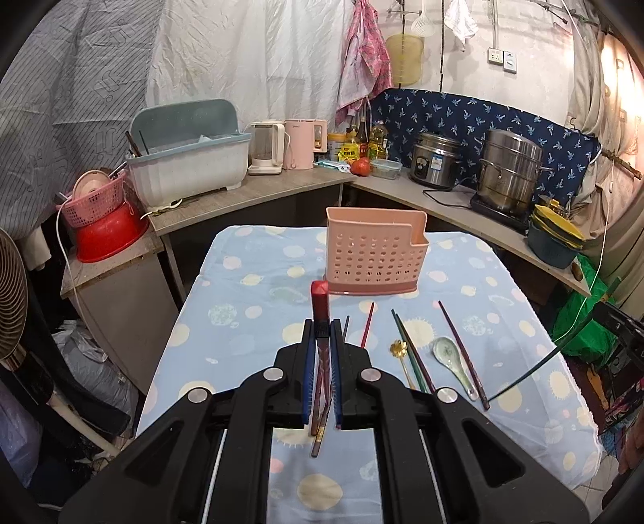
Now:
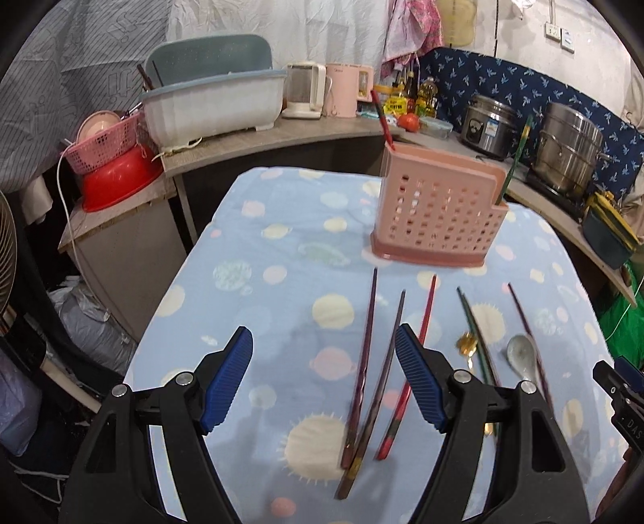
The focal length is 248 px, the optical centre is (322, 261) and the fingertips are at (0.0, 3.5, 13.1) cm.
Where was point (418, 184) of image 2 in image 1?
[350, 239]
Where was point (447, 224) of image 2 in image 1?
[377, 264]
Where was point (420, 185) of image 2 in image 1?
[351, 239]
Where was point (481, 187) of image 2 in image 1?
[400, 233]
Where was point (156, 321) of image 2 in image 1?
[169, 350]
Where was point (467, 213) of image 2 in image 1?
[392, 253]
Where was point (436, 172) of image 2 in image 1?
[362, 228]
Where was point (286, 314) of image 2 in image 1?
[264, 338]
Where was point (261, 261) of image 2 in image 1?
[243, 303]
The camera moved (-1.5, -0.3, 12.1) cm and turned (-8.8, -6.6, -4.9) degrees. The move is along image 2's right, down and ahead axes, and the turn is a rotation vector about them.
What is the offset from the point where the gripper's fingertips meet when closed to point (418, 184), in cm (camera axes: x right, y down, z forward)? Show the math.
In image 1: (350, 239)
Lens distortion: too large to triangulate
Estimated depth ≈ 26.2 cm
Right of the camera ≈ 11.1 cm
Down from the camera ≈ -8.9 cm
From the fingertips = (right, down, depth) − fingertips = (11.1, -8.9, 26.2) − (0.0, 3.5, 13.1) = (11.1, -12.4, 13.1) cm
Between the fingers? no
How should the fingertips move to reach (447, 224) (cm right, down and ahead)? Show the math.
In image 1: (377, 264)
Lens distortion: too large to triangulate
Estimated depth ≈ 28.8 cm
Right of the camera ≈ 16.1 cm
Down from the camera ≈ -4.8 cm
From the fingertips = (right, down, depth) − fingertips = (16.1, -4.8, 28.8) − (0.0, 3.5, 13.1) = (16.1, -8.3, 15.7) cm
Between the fingers? no
